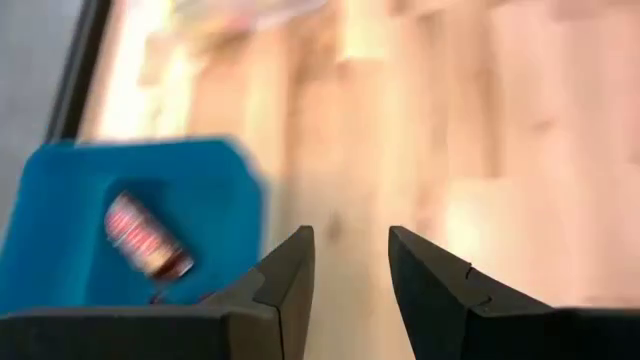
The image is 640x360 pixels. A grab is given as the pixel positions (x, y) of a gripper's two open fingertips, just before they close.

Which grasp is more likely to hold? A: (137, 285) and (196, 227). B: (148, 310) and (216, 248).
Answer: A

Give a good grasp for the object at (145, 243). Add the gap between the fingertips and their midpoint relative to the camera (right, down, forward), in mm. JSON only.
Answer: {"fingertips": [[131, 261], [171, 212]], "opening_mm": 55, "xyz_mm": [-151, 47, 283]}

